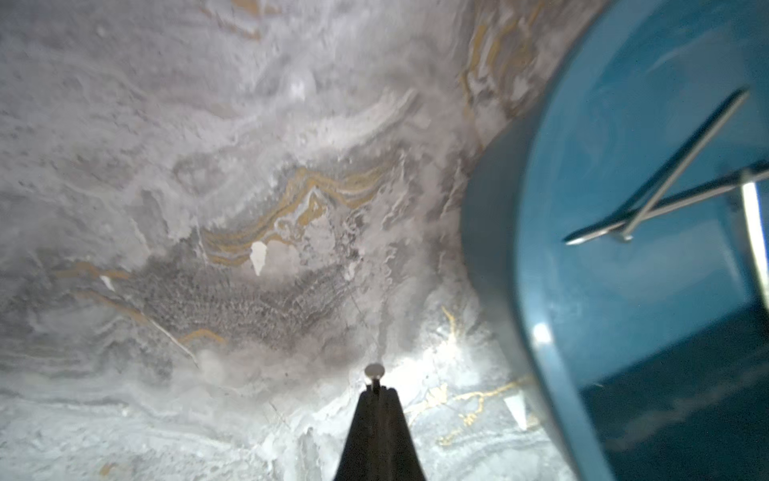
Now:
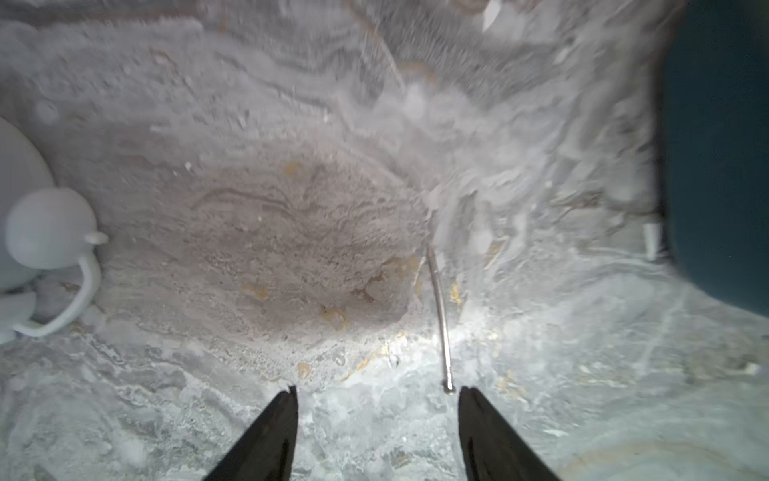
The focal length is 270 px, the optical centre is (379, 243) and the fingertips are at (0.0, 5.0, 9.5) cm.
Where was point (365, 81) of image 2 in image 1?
[151, 364]
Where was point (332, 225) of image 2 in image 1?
out of view
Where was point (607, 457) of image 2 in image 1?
out of view
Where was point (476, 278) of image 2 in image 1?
out of view
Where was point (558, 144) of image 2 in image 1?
[380, 355]
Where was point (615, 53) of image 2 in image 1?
[408, 250]
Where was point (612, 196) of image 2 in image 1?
[457, 385]
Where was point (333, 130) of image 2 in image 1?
[136, 421]
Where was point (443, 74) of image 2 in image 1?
[231, 331]
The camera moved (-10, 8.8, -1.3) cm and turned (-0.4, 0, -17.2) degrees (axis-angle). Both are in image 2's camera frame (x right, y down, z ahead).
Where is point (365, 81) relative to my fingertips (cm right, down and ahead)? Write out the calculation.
Same point in image 1: (151, 364)
Lens distortion: small
Corrected for the turn = (151, 364) rotated by (0.4, 0, 17.2) degrees = (126, 289)
Shift in x = 126 - 365 = -239 px
Pixels from centre = 126 - 379 = -253 px
Depth = (focal length × move right - pixels from centre × move ahead) / shift = (270 × (-10) - (-253) × (-1.3)) / (-239) = (-2700 - 328.9) / (-239) = -3028.9 / (-239) = 12.7 cm
Right of the camera ≈ -0.6 cm
Down from the camera ≈ -7.2 cm
From the fingertips = (right, down, depth) - fingertips = (-0.6, -7.2, 12.7) - (0.0, 5.0, 9.5) = (-0.6, -12.2, 3.2) cm
If I closed now, would that point be between the fingertips? no
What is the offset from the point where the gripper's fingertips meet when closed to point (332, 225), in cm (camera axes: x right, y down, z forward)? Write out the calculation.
Same point in image 1: out of view, so can't triangulate
Depth by eye ≈ 13.7 cm
Right of the camera = (x - centre x) × depth / focal length = (332 - 379) × 13.7 / 270 = -2.4 cm
Down from the camera = (y - centre y) × depth / focal length = (225 - 243) × 13.7 / 270 = -0.9 cm
From the fingertips = (right, down, depth) - fingertips = (-2.4, -0.9, 13.7) - (0.0, 5.0, 9.5) = (-2.4, -5.9, 4.2) cm
If I closed now, would that point be between the fingertips? no
